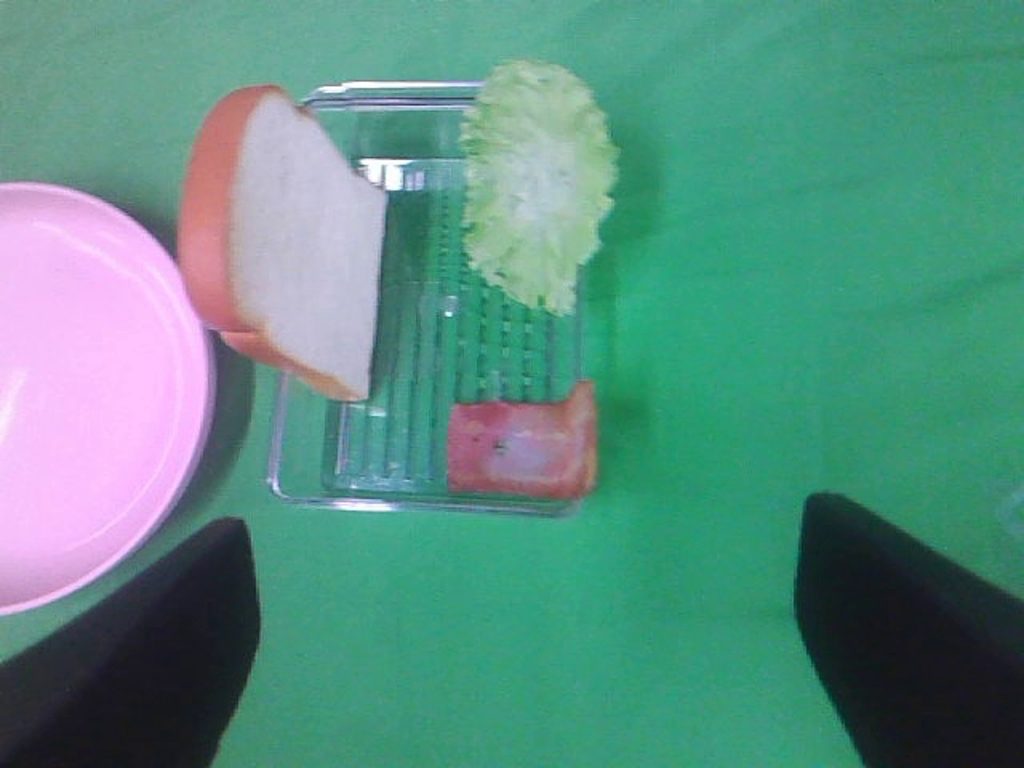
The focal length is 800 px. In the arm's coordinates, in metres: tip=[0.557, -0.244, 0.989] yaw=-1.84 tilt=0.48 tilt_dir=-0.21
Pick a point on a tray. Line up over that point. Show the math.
Tray: pixel (456, 343)
Spot straight below the gripper: (514, 485)
Error right in the picture ≈ -0.029 m
Error up in the picture ≈ 0.068 m
Picture right, in the arm's axes = (cos(yaw), sin(yaw)) = (cos(-1.84), sin(-1.84)) = (-0.266, -0.964)
Picture up, in the arm's axes = (-sin(yaw), cos(yaw)) = (0.964, -0.266)
Move = error right × picture right + error up × picture up = -0.029 × (-0.266, -0.964) + 0.068 × (0.964, -0.266) = (0.073, 0.010) m
New position = tip + move = (0.557, -0.244) + (0.073, 0.010) = (0.630, -0.234) m
Length of the move = √(0.073² + 0.010²) = 0.074 m
Lined up to begin with (within 0.02 m)? 0.074 ≥ 0.02, so no
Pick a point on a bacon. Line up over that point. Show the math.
Bacon: pixel (532, 448)
Spot straight below the gripper: (514, 485)
Error right in the picture ≈ 0.008 m
Error up in the picture ≈ 0.017 m
Picture right, in the arm's axes = (cos(yaw), sin(yaw)) = (cos(-1.84), sin(-1.84)) = (-0.266, -0.964)
Picture up, in the arm's axes = (-sin(yaw), cos(yaw)) = (0.964, -0.266)
Move = error right × picture right + error up × picture up = 0.008 × (-0.266, -0.964) + 0.017 × (0.964, -0.266) = (0.014, -0.012) m
New position = tip + move = (0.557, -0.244) + (0.014, -0.012) = (0.571, -0.256) m
Length of the move = √(0.014² + (-0.012)²) = 0.018 m
Lined up to begin with (within 0.02 m)? 0.018 < 0.02, so yes
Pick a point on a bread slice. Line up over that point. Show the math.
Bread slice: pixel (279, 224)
Spot straight below the gripper: (514, 485)
Error right in the picture ≈ -0.090 m
Error up in the picture ≈ 0.100 m
Picture right, in the arm's axes = (cos(yaw), sin(yaw)) = (cos(-1.84), sin(-1.84)) = (-0.266, -0.964)
Picture up, in the arm's axes = (-sin(yaw), cos(yaw)) = (0.964, -0.266)
Move = error right × picture right + error up × picture up = -0.090 × (-0.266, -0.964) + 0.100 × (0.964, -0.266) = (0.120, 0.060) m
New position = tip + move = (0.557, -0.244) + (0.120, 0.060) = (0.677, -0.184) m
Length of the move = √(0.120² + 0.060²) = 0.134 m
Lined up to begin with (within 0.02 m)? 0.134 ≥ 0.02, so no
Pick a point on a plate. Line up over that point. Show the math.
Plate: pixel (104, 344)
Spot straight below the gripper: (514, 485)
Error right in the picture ≈ -0.202 m
Error up in the picture ≈ 0.066 m
Picture right, in the arm's axes = (cos(yaw), sin(yaw)) = (cos(-1.84), sin(-1.84)) = (-0.266, -0.964)
Picture up, in the arm's axes = (-sin(yaw), cos(yaw)) = (0.964, -0.266)
Move = error right × picture right + error up × picture up = -0.202 × (-0.266, -0.964) + 0.066 × (0.964, -0.266) = (0.117, 0.177) m
New position = tip + move = (0.557, -0.244) + (0.117, 0.177) = (0.674, -0.067) m
Length of the move = √(0.117² + 0.177²) = 0.212 m
Lined up to begin with (within 0.02 m)? 0.212 ≥ 0.02, so no
